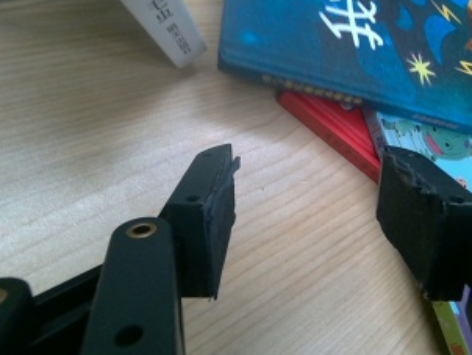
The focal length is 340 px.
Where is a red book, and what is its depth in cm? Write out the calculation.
Position in the image: (336, 124)
Endpoints: (325, 140), (350, 109)
Apparent size = sqrt((350 - 325)**2 + (140 - 109)**2) = 40 px
Actual size ~ 2.0 cm
Distance from the camera = focal length * actual size / apparent size = 340 * 2.0 / 40 = 17.0 cm
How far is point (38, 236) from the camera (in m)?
0.12
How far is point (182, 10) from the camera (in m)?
0.12
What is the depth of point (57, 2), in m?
0.14
